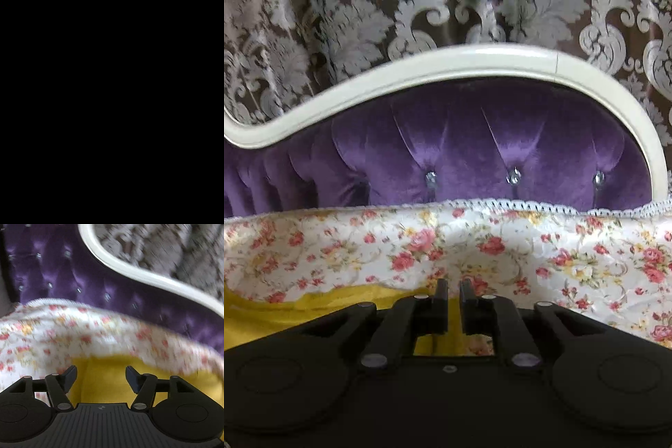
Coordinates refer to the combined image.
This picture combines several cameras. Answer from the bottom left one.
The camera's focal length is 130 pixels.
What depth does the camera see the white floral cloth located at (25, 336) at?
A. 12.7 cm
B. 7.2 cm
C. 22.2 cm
C

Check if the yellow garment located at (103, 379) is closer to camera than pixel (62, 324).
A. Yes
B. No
A

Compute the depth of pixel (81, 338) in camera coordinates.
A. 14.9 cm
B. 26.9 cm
B

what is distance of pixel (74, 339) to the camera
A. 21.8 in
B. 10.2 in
B

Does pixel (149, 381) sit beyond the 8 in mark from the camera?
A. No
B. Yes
A

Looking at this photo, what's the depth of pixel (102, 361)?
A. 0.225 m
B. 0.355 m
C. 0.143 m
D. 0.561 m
A

